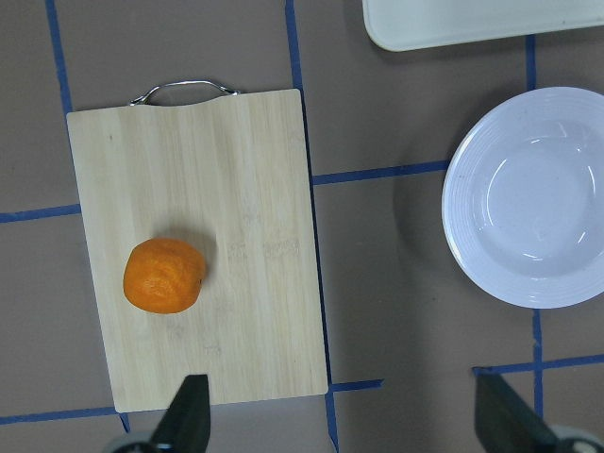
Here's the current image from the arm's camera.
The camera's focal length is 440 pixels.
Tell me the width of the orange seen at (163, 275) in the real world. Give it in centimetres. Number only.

7.1

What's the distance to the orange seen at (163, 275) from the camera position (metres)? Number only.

0.402

